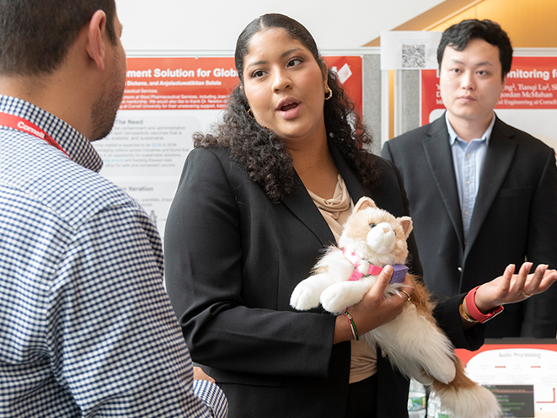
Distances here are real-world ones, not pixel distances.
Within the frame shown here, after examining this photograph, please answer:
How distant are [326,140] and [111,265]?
3.30 ft

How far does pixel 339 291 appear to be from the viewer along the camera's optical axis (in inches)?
46.5

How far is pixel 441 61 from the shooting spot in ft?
8.43

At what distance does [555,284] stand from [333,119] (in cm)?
147

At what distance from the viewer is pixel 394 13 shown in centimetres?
294

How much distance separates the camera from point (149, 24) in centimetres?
300

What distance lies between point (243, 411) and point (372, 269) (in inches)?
17.4

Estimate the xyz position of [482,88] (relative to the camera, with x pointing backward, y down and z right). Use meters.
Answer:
(-2.45, -0.54, 0.91)

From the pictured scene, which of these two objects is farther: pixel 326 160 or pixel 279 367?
pixel 326 160

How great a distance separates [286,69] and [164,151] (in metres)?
1.71

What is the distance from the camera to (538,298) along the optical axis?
2.40 m

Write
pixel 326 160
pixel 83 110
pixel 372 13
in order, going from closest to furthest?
pixel 83 110, pixel 326 160, pixel 372 13

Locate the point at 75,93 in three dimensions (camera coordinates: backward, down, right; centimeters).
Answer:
(-85, -17, -29)

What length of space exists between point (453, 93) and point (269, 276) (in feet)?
5.22

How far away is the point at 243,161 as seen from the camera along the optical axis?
4.54 ft

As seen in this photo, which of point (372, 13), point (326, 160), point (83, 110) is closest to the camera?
point (83, 110)

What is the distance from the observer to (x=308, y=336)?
1.22m

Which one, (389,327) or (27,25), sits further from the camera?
(389,327)

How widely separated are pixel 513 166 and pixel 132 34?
202 centimetres

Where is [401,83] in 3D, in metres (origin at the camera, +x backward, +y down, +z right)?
(-2.89, -0.65, 0.64)

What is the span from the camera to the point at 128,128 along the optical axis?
3029mm

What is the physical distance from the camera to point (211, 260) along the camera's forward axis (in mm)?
1282
